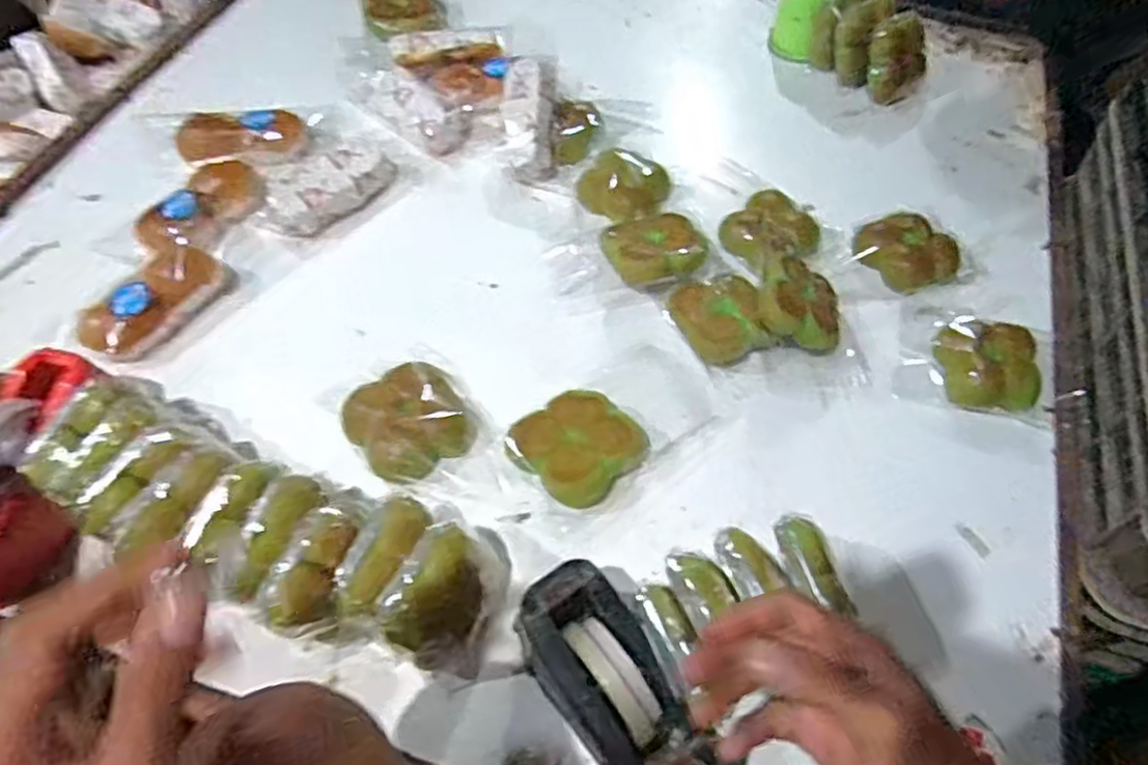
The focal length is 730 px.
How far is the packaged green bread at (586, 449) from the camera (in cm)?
68.9
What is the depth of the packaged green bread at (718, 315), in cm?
77.4
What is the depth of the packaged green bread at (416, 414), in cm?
70.0
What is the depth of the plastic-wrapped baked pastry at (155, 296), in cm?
76.3
